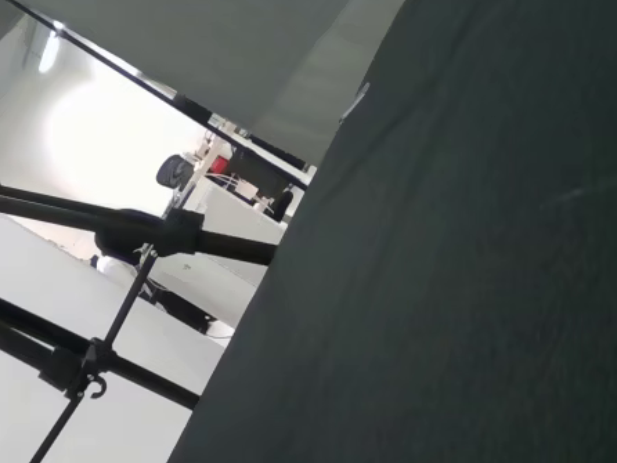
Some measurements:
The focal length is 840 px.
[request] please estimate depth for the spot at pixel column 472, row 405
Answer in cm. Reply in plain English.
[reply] Estimated at 22.1 centimeters.
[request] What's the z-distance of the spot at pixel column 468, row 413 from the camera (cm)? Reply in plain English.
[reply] 22.0 centimeters, roughly.
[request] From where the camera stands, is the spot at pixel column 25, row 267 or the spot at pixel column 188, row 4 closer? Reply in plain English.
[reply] That's the spot at pixel column 188, row 4.
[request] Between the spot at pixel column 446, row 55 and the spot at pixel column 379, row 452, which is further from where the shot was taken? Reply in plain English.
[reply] My answer is the spot at pixel column 446, row 55.
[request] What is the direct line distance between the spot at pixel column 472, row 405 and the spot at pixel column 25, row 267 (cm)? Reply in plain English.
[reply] ~259.7 centimeters
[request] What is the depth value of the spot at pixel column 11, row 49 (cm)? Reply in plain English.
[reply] Roughly 714.4 centimeters.
